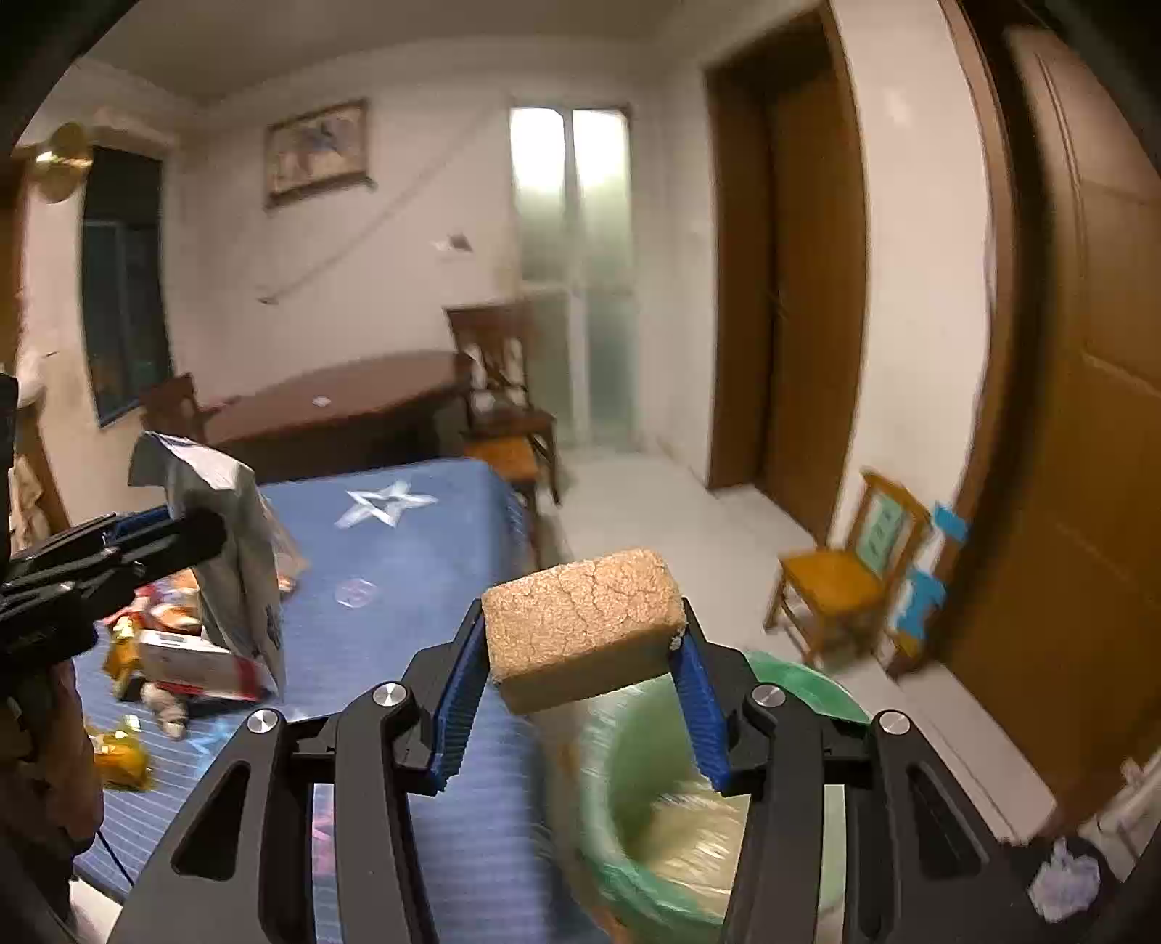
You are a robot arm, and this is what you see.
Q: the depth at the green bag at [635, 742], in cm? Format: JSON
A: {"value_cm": 35.1}
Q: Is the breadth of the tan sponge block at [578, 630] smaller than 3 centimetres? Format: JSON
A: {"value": false}
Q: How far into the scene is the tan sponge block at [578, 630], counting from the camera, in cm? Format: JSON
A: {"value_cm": 9.9}
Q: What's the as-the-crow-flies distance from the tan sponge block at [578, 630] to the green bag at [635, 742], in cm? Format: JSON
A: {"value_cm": 31.9}
